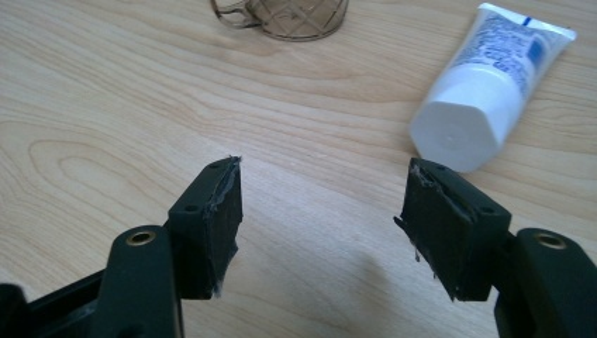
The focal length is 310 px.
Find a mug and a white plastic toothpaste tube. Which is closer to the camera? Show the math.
Mug: pixel (293, 20), depth: about 19.5 cm
White plastic toothpaste tube: pixel (465, 120), depth: about 11.9 cm
Depths: 11.9 < 19.5
Closer to the camera: white plastic toothpaste tube
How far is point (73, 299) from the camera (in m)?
0.06
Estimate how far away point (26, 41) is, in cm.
20.6
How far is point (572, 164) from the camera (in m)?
0.15
